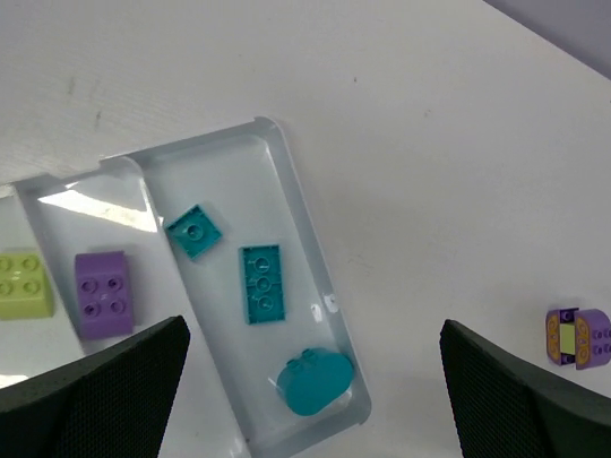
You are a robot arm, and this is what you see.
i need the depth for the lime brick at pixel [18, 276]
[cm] approx. 30.2 cm
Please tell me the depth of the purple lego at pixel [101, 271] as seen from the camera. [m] approx. 0.304 m
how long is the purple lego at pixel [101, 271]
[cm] approx. 6.1 cm
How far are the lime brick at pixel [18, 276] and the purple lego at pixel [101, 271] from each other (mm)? approx. 57 mm
